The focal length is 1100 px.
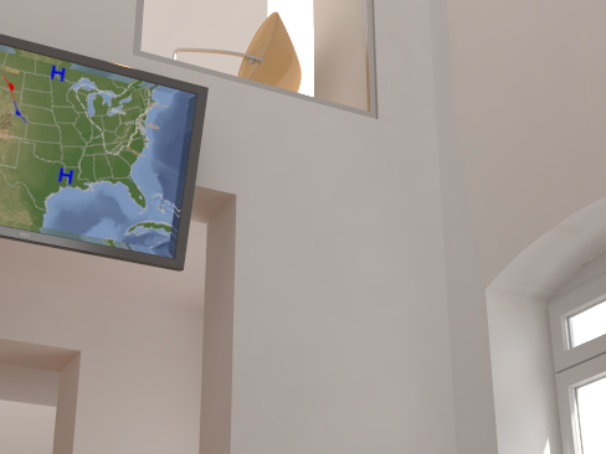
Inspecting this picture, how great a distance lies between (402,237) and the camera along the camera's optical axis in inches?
211

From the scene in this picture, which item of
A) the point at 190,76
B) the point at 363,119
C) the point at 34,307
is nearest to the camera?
the point at 190,76

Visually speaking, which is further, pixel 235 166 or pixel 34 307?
pixel 34 307

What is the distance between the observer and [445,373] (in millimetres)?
5162

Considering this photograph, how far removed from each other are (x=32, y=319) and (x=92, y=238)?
103 inches

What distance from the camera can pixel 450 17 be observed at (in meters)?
5.84

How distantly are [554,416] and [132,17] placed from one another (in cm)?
266

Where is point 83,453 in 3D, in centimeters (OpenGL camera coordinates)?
(-135, -140, -673)

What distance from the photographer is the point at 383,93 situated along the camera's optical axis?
5671 mm

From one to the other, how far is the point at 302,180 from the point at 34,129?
134 centimetres

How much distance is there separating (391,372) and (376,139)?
121 cm

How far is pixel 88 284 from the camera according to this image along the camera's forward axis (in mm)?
7033

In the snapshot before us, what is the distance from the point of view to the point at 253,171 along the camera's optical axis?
5.11 meters

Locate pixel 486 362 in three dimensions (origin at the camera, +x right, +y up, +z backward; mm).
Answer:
(819, -610, -4951)

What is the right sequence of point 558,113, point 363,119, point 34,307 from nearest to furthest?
point 558,113, point 363,119, point 34,307

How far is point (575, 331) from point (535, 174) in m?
0.84

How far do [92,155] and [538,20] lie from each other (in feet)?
7.00

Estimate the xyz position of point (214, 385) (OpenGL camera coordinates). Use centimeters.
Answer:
(-39, -69, -481)

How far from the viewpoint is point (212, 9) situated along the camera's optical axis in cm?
540

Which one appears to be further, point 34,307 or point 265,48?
point 34,307

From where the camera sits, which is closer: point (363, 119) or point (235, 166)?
point (235, 166)

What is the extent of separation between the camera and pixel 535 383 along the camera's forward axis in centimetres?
499

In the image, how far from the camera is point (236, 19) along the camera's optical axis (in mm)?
5445
